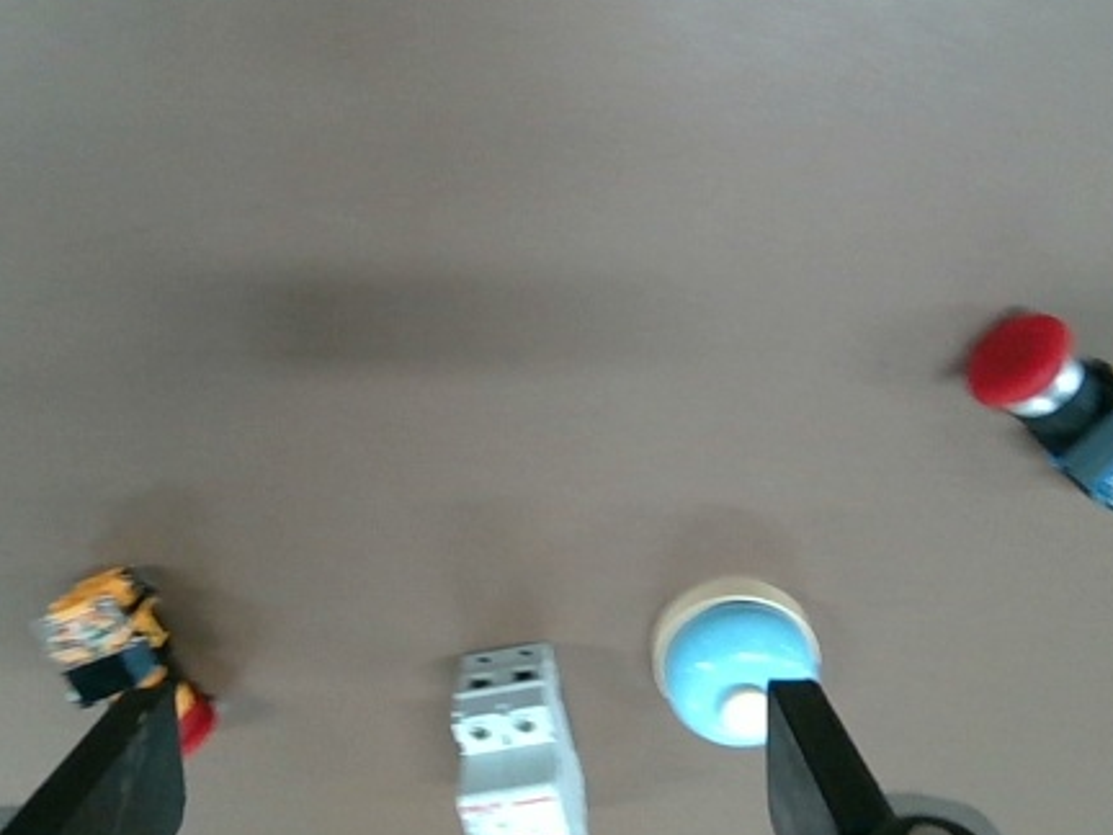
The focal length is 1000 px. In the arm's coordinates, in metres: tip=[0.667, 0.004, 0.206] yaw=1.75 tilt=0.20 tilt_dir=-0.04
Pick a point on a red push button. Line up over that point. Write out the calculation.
Red push button: at (1078, 403)
Spot straight below the gripper: (527, 322)
Gap right in the image ≈ 0.188 m
Gap up in the image ≈ -0.021 m
Image right, in the arm's axes = (cos(yaw), sin(yaw)) = (cos(1.75), sin(1.75)) = (-0.178, 0.984)
Image up, in the arm's axes = (-sin(yaw), cos(yaw)) = (-0.984, -0.178)
Move = gap right · image right + gap up · image up = 0.188 · (-0.178, 0.984) + (-0.021) · (-0.984, -0.178) = (-0.013, 0.189) m
Goal = tip + move = (0.667, 0.004) + (-0.013, 0.189) = (0.654, 0.193) m
Distance to move = √((-0.013)² + 0.189²) = 0.189 m
Lined up before moving (within 0.02 m)? 0.189 ≥ 0.02, so no
